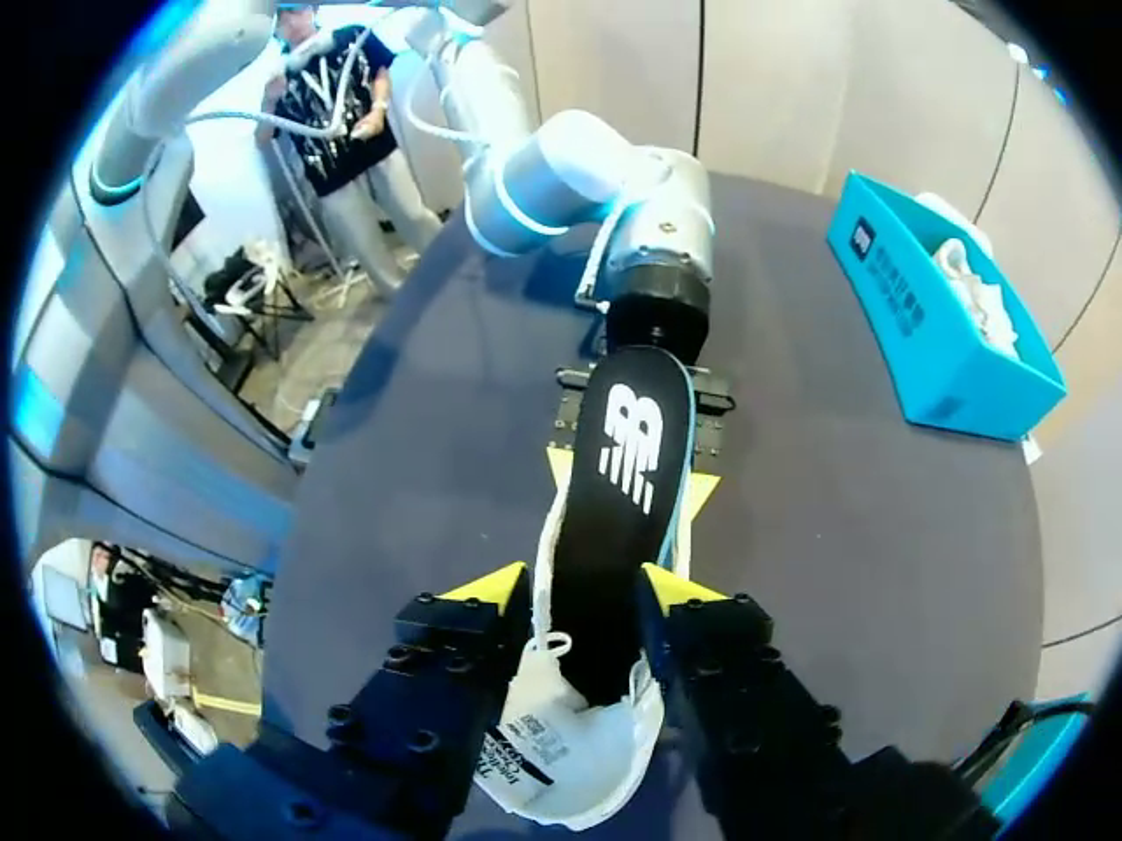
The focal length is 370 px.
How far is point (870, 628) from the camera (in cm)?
20.7
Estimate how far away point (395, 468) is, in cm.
30.7
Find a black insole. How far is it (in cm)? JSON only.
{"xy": [633, 445], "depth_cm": 18.0}
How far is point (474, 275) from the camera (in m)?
0.434
